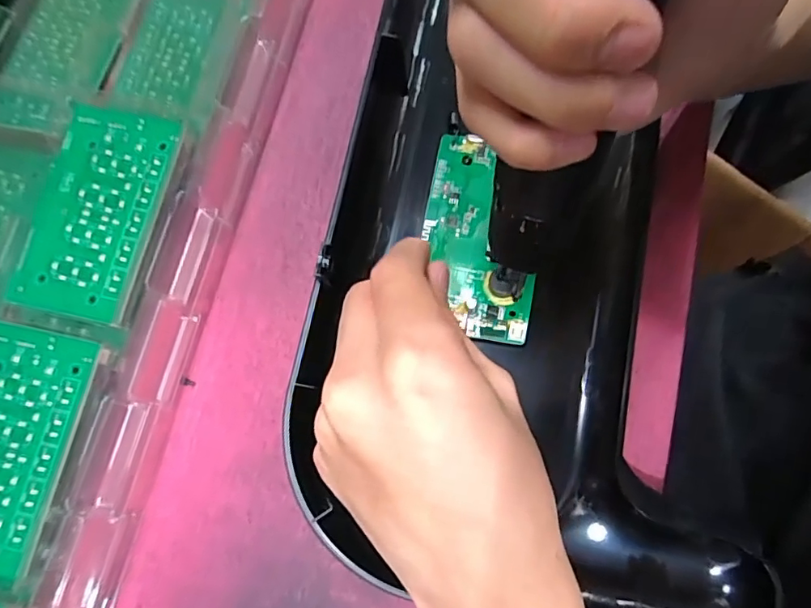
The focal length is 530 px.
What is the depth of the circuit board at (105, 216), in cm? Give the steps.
Edge pixels: (130, 112), (58, 319)
Physical span: about 10.7 cm
Apparent span = sqrt((130 - 58)^2 + (319 - 112)^2) = 219 px
Distance = focal length * physical span / apparent span = 530 * 10.7 / 219 = 25.9 cm
